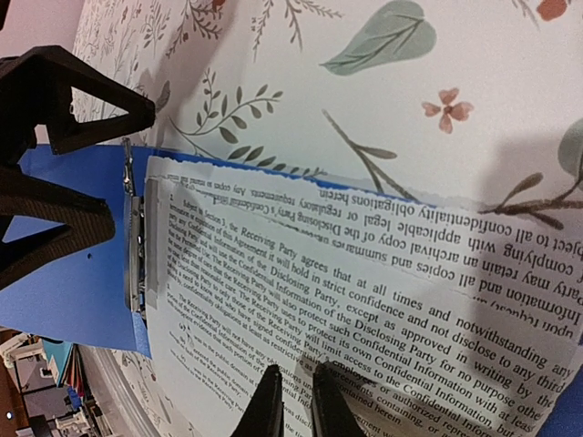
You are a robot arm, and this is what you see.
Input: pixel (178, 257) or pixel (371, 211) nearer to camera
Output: It looks like pixel (371, 211) is nearer.
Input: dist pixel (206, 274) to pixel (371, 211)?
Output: They're about 0.081 metres apart.
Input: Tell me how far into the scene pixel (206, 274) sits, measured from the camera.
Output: That's 0.129 metres.
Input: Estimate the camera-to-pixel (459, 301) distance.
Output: 0.064 metres from the camera.
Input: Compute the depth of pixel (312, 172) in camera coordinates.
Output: The depth is 0.092 metres.
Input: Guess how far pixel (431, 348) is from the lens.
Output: The depth is 0.068 metres.
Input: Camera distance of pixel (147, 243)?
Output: Close to 0.162 metres.
